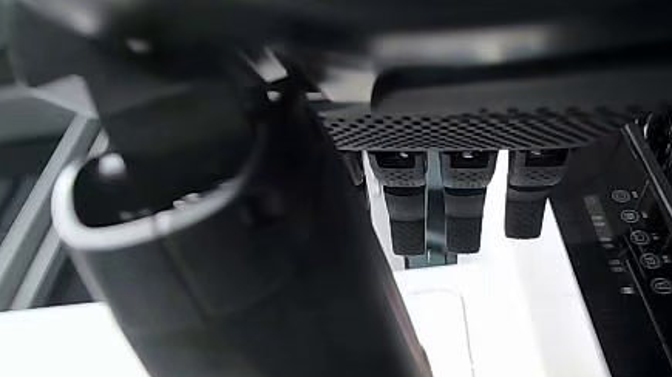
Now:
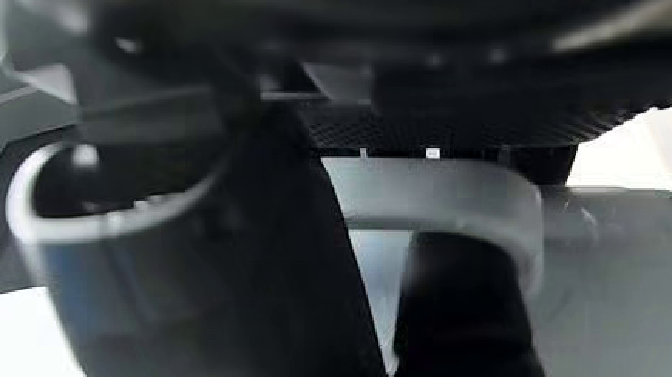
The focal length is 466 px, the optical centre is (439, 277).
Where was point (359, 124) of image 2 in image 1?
on the gripper
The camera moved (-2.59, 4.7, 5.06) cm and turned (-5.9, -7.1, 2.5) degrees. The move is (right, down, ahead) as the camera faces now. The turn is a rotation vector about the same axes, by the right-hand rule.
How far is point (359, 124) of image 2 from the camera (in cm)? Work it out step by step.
Same point in image 1: it moves with the camera, so can't triangulate
Depth by eye ≈ 6.7 cm
